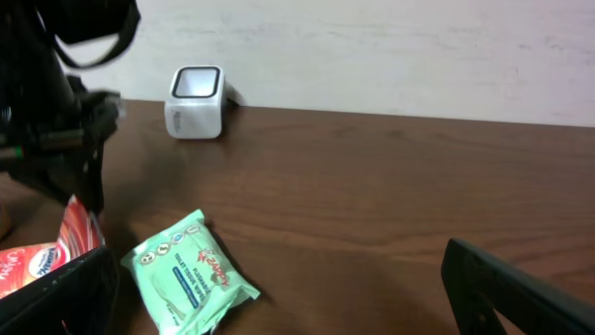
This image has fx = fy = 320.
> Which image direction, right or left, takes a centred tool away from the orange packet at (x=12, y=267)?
Right
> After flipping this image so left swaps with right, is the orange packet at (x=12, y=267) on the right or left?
Right
